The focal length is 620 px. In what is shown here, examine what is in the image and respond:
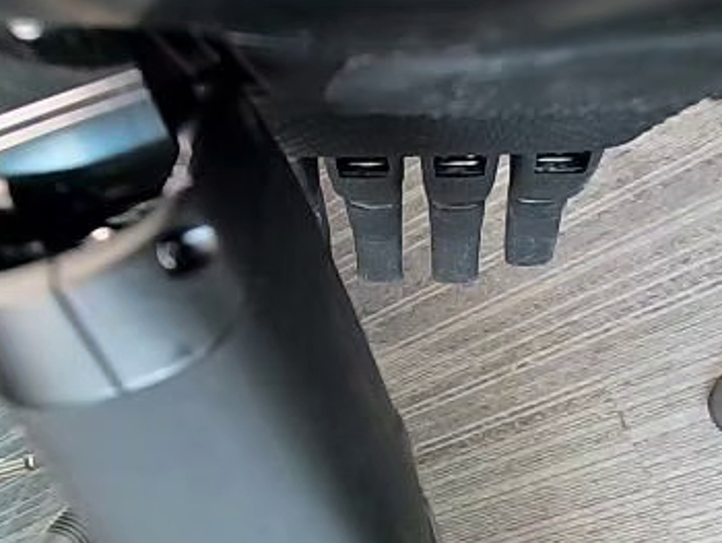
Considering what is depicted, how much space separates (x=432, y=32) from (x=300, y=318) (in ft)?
0.09

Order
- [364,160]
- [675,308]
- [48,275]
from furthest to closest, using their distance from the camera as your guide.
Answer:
[675,308]
[364,160]
[48,275]

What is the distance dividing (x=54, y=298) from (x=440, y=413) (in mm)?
668

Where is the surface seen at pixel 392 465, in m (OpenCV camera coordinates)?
(0.004, 0.023, 0.072)

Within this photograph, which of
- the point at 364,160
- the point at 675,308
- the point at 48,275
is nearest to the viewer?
the point at 48,275

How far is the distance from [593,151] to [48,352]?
9.7cm

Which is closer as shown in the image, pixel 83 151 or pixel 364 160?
pixel 83 151

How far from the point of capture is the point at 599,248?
617mm

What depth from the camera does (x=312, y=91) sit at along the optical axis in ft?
0.23

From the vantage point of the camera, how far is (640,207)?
1.972 ft

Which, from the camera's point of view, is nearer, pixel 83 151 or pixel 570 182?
pixel 83 151

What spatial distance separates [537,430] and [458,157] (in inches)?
22.06

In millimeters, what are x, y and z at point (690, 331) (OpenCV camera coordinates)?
(311, 57, 564)

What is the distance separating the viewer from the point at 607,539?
57.9cm

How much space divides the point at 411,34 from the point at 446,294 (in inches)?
25.90

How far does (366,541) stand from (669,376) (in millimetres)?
586

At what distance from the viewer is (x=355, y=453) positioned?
66 mm

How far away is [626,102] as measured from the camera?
6.8 centimetres

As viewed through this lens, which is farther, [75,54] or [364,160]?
[364,160]

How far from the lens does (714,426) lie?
1.785ft

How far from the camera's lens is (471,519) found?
25.64 inches

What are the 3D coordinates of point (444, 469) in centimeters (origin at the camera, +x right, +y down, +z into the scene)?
(9.1, 22.3, 67.4)

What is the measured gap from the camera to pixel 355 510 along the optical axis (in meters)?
0.07
